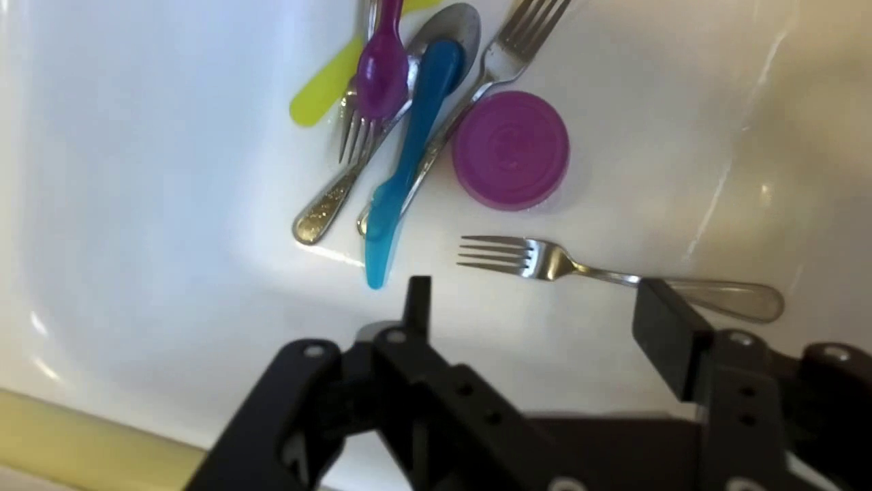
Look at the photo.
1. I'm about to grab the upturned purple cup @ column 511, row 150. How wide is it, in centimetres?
I'd put it at 6.0 cm.
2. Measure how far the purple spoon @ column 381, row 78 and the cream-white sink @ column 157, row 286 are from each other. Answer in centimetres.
Somewhere around 18.5 cm.
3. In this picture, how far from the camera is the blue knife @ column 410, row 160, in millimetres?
The depth is 337 mm.
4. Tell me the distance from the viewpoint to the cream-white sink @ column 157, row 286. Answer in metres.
Its depth is about 0.291 m.
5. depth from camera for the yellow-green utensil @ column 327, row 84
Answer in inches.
Roughly 13.2 in.
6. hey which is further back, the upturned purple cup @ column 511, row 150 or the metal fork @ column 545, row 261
The metal fork is the farther one.
